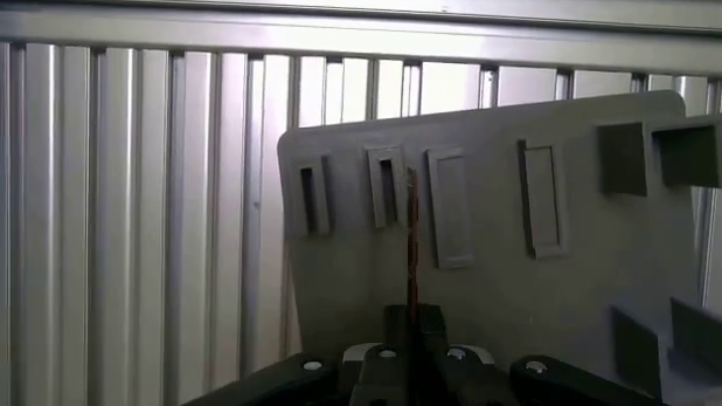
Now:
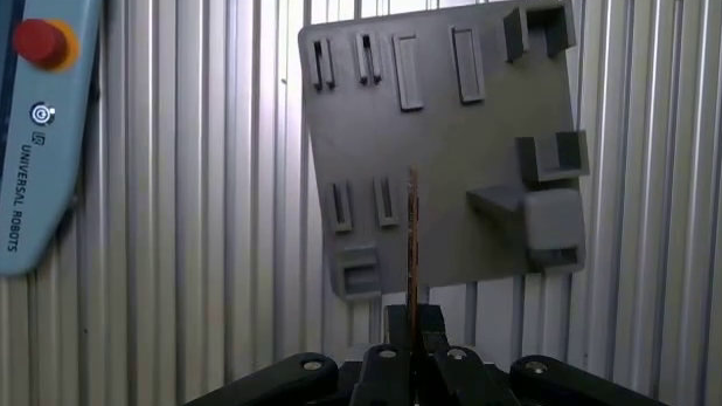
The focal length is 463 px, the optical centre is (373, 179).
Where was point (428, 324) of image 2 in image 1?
on the gripper
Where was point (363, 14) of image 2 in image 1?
[381, 109]
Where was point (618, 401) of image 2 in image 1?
on the gripper
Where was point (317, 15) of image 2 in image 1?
[308, 107]
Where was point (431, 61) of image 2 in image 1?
[486, 190]
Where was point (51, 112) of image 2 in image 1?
out of view
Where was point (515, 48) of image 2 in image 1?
[623, 181]
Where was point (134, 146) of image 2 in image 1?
[26, 305]
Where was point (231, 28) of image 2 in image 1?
[176, 128]
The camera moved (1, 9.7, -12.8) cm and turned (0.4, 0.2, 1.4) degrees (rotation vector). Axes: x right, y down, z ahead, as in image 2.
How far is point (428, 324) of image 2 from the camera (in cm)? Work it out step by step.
Same point in image 1: it moves with the camera, so can't triangulate
Depth ≈ 14.3 cm
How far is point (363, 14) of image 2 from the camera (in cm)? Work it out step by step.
Same point in image 1: (381, 109)
Lens distortion: small
With the camera's turn undone = (381, 109) rotated by (-0.4, -0.2, -1.4) degrees = (378, 112)
Disparity in y = 112 − 14 = 98 px
Pixels from centre = 112 − 179 = -67 px
Depth = (focal length × move down − pixels from centre × move ahead) / disparity = (463 × 9.7 − (-67) × (-12.8)) / 98 = (4491.1 − 857.6) / 98 = 3633.5 / 98 = 37.1 cm
